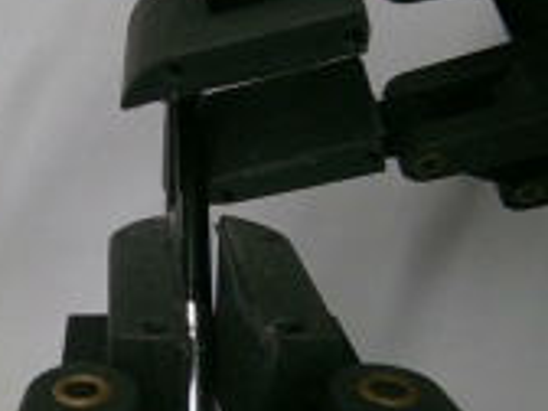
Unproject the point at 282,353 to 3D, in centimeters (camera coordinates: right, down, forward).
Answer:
(0.1, 1.6, 7.6)

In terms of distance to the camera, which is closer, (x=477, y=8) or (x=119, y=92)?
(x=119, y=92)

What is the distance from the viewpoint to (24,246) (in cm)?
19.3

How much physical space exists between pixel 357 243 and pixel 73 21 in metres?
0.115

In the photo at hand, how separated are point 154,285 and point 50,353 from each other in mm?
111

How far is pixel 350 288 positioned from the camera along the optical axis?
202 millimetres

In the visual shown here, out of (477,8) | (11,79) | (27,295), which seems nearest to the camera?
(27,295)

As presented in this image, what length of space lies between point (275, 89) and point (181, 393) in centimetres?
6.0

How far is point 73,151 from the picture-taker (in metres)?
0.208

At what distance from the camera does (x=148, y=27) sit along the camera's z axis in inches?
3.87

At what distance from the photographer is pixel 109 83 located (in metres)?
0.220

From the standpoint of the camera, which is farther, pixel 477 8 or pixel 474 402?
pixel 477 8

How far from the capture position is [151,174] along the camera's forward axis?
0.208 meters

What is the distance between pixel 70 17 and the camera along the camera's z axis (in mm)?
229

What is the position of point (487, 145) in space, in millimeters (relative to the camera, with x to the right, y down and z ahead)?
(37, -11, 139)

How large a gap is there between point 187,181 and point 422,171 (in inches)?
2.23

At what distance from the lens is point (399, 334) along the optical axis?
0.650ft
